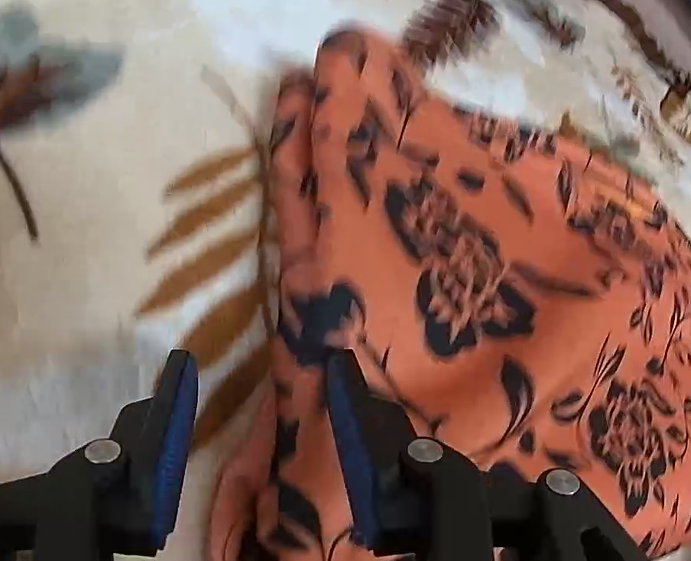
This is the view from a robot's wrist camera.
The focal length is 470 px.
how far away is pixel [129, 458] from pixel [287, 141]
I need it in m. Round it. roughly 0.12m
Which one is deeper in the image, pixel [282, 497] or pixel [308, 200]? pixel [308, 200]
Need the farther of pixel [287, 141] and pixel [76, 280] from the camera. pixel [287, 141]
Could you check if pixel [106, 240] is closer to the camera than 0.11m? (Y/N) N
